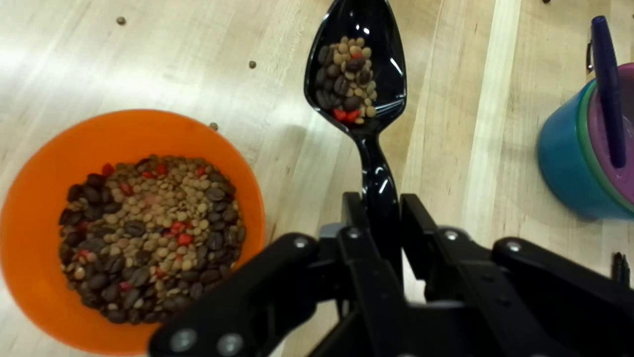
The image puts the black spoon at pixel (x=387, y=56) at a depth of 0.17 m.
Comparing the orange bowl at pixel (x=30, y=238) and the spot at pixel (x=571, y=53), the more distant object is the spot at pixel (x=571, y=53).
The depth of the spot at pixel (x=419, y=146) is 0.28 m.
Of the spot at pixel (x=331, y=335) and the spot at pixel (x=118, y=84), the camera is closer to the spot at pixel (x=331, y=335).
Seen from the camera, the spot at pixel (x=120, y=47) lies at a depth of 0.24 m.
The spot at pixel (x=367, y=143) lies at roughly 0.17 m from the camera.
